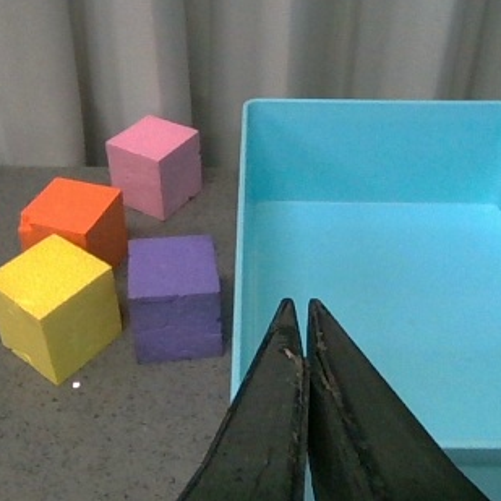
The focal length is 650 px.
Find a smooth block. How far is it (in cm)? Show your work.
Location: (156, 156)
Edges: (133, 125), (184, 202)
Size in pixels = sqrt((184 - 133)^2 + (202 - 125)^2) = 92 px
Real size: about 8.3 cm
Distance = focal length * real size / size in pixels = 650 * 8.3 / 92 = 58.6 cm
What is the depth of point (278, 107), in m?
0.543
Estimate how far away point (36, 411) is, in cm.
39.9
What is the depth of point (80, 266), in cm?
41.3
